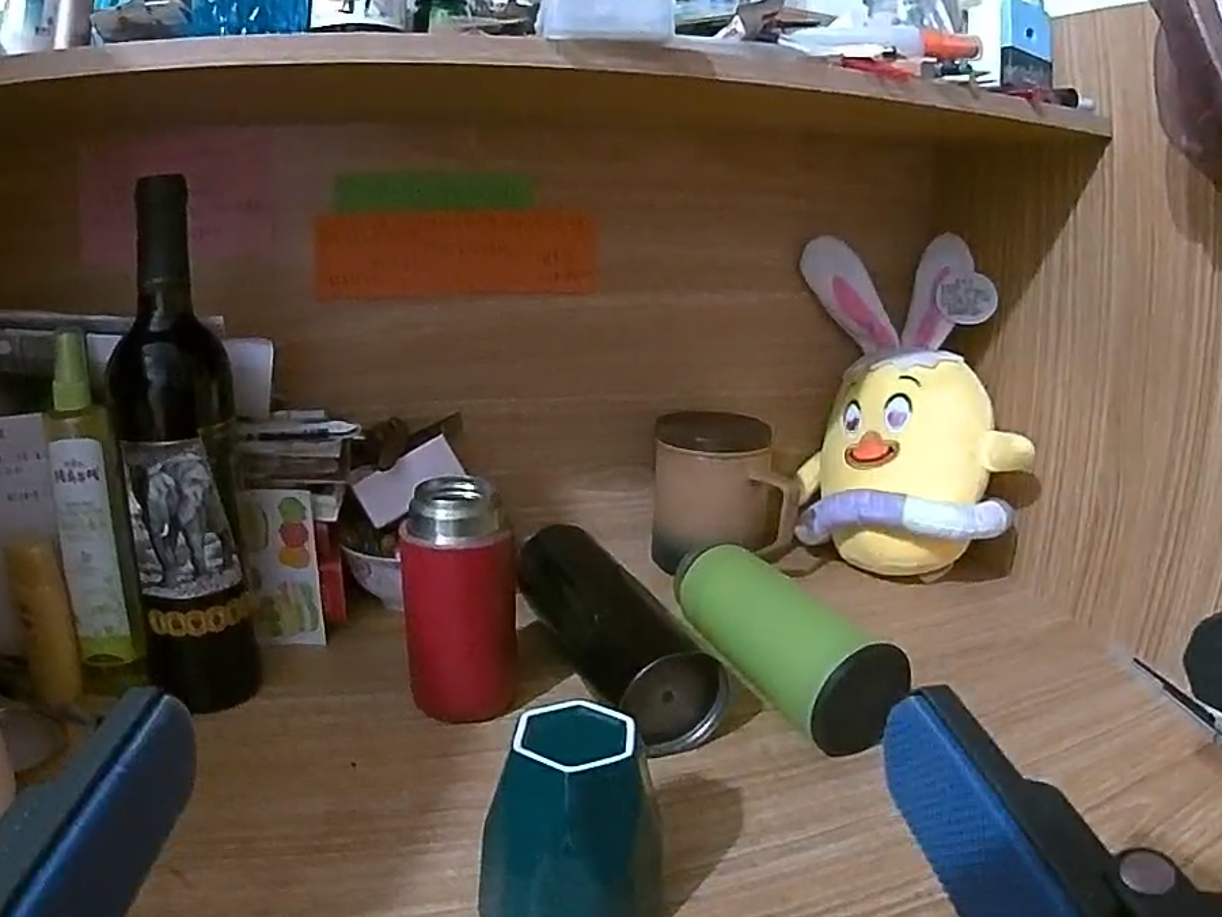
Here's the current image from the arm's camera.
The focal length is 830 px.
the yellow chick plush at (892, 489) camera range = 0.574 metres
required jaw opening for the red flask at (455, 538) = 0.058 metres
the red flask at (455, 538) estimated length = 0.134 metres
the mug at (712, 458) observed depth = 0.588 metres
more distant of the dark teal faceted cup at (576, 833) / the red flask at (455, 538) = the red flask
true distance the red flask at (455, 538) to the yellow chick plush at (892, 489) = 0.340 metres
